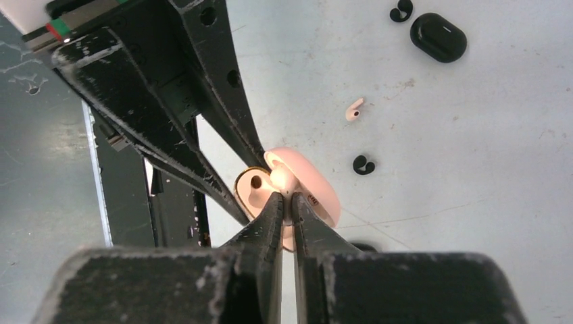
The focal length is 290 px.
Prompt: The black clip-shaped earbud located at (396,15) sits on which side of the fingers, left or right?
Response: right

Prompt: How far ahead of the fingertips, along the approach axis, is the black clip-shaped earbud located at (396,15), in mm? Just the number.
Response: 267

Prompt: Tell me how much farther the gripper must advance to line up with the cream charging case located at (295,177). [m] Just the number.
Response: 0.006

